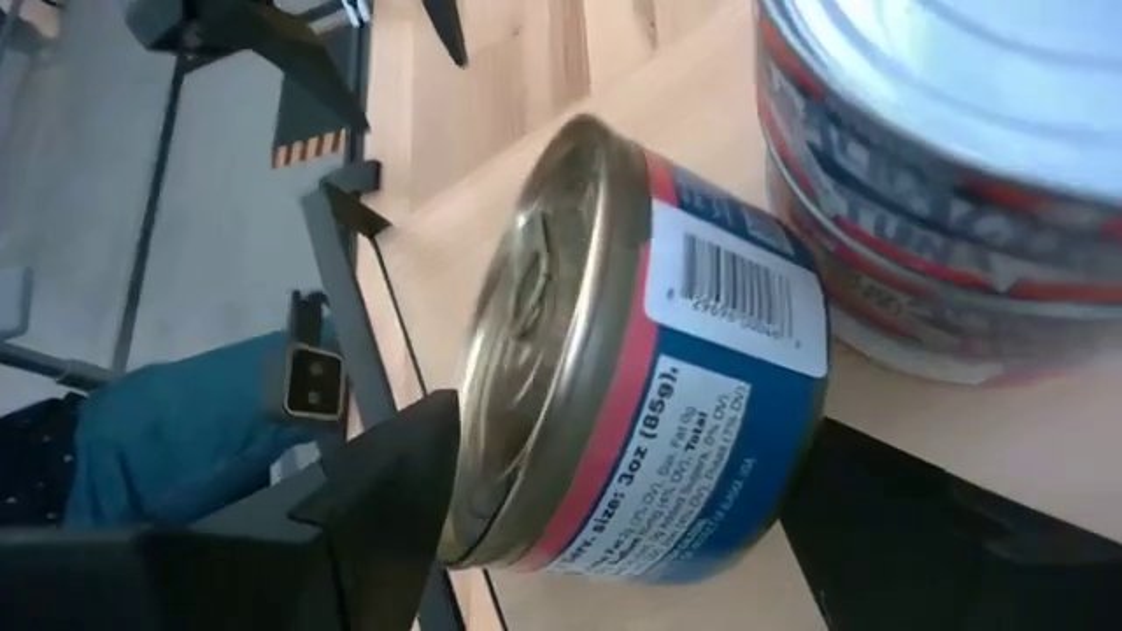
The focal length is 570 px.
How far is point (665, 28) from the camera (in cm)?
35.4
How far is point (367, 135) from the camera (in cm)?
43.6
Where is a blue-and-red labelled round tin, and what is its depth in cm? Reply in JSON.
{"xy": [684, 349], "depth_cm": 7.0}
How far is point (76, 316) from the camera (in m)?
2.03
